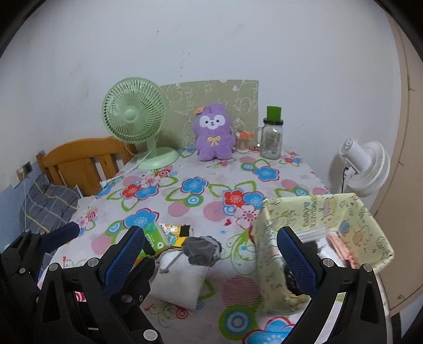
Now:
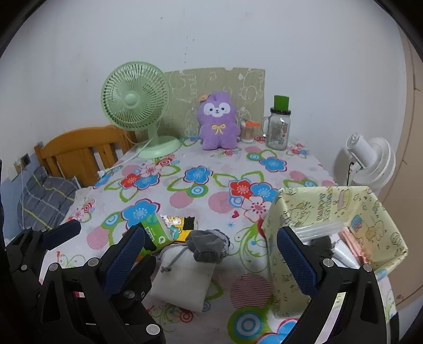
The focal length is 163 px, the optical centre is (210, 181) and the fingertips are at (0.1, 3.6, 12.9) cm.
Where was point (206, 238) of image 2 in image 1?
[198, 244]
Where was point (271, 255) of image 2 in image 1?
[258, 259]
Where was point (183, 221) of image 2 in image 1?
[179, 228]
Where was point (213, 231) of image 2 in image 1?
[205, 237]
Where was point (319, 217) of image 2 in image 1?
[305, 224]
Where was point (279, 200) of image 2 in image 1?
[263, 209]
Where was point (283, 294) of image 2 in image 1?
[266, 294]
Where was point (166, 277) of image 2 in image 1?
[164, 279]
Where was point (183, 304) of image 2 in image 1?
[179, 302]
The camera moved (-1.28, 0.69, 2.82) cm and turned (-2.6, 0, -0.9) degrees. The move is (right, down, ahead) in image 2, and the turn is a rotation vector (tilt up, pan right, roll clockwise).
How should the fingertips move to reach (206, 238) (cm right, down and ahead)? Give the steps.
Match in image 1: (198, 244)
Lens distortion: small
Corrected for the turn = (198, 244) rotated by (2.6, 0, 0.9) degrees = (197, 235)
Parallax in x = 197 - 206 = -9 px, too small to triangulate
Depth ≈ 20.9 cm
Right of the camera ≈ -0.5 cm
Down from the camera ≈ 7.7 cm
Offset = (right, down, depth) - fingertips = (-0.5, 7.7, 20.9) - (0.1, 3.6, 12.9) = (-0.6, 4.1, 8.0) cm
Between the fingers? no
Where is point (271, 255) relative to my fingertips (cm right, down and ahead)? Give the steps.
Match in image 1: (258, 259)
Lens distortion: too large to triangulate
Depth ≈ 19.4 cm
Right of the camera ≈ 8.4 cm
Down from the camera ≈ 10.1 cm
Offset = (right, down, depth) - fingertips = (8.4, 10.1, 19.4) - (0.1, 3.6, 12.9) = (8.3, 6.5, 6.5) cm
Between the fingers? no
